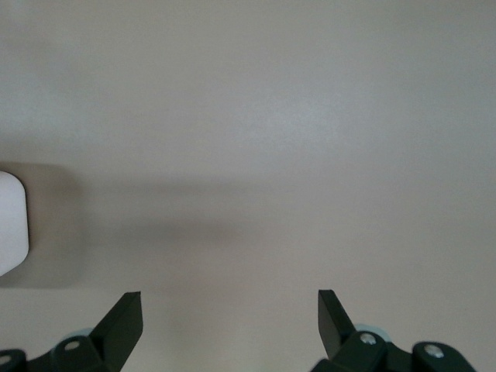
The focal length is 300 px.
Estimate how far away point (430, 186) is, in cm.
58.9
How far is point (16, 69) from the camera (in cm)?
56.4
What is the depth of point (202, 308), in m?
0.627
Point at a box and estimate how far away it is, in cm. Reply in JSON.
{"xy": [12, 221], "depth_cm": 54.1}
